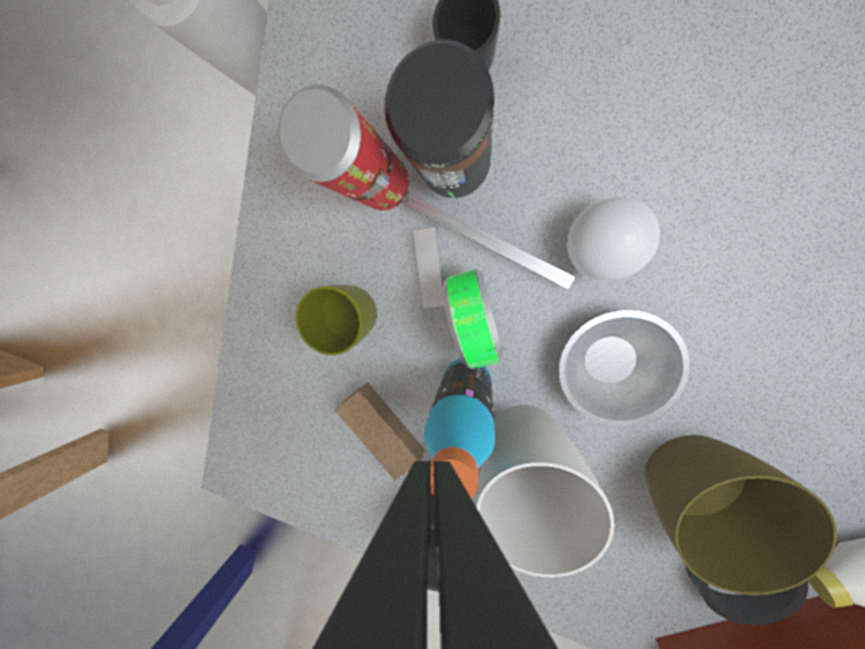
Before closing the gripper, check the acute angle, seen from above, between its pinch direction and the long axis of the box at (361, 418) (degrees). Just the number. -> 50
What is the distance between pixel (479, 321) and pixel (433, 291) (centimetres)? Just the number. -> 9.0
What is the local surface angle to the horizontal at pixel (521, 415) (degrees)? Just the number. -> 83
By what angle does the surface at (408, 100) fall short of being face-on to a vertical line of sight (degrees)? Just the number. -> 0
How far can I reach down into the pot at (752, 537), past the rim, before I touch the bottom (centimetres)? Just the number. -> 7.1
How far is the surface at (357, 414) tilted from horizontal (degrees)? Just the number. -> 0
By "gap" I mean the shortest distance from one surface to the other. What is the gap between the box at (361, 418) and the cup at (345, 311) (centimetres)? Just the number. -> 4.9
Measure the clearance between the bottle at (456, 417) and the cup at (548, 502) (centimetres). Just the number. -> 1.3
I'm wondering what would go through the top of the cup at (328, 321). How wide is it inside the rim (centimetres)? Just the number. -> 6.2
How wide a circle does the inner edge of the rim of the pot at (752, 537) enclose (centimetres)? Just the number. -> 10.6
